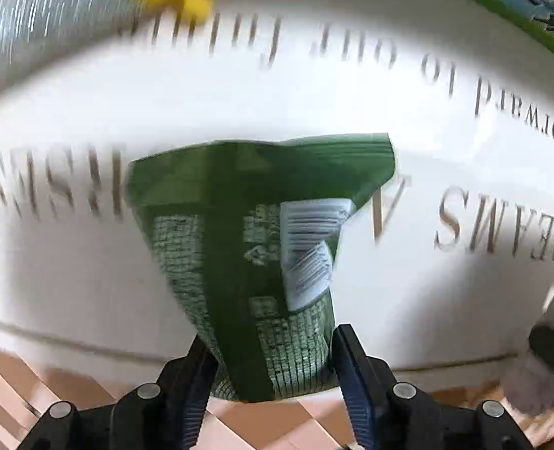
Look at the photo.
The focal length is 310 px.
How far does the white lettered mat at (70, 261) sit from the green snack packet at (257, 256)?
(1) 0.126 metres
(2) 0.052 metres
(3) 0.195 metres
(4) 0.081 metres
(4) 0.081 metres
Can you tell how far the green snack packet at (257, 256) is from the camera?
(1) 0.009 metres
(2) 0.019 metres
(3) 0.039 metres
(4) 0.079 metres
(4) 0.079 metres
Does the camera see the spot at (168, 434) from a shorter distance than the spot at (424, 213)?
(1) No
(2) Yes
(2) Yes
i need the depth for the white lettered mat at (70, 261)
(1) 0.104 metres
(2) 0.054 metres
(1) 0.104 metres
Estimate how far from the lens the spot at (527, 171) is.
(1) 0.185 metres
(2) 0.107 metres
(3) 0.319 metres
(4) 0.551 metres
(2) 0.107 metres
